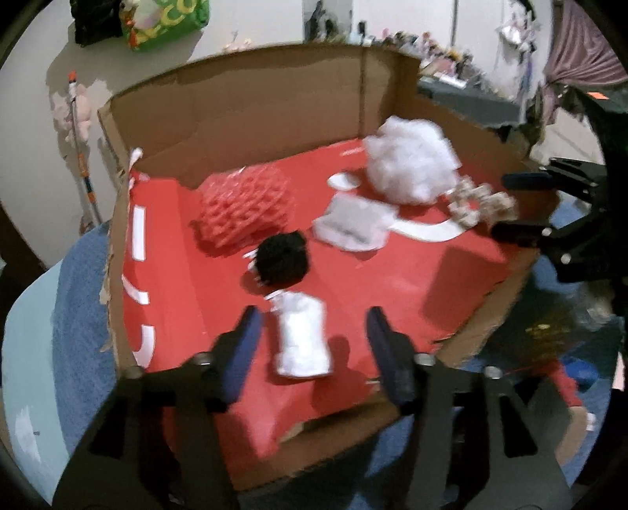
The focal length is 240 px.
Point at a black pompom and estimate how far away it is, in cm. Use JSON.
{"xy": [283, 258], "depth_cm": 14.7}
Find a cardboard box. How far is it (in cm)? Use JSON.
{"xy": [243, 114], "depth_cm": 21.3}
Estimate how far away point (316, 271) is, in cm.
17.1
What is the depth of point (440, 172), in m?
0.19
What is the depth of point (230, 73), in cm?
17.5
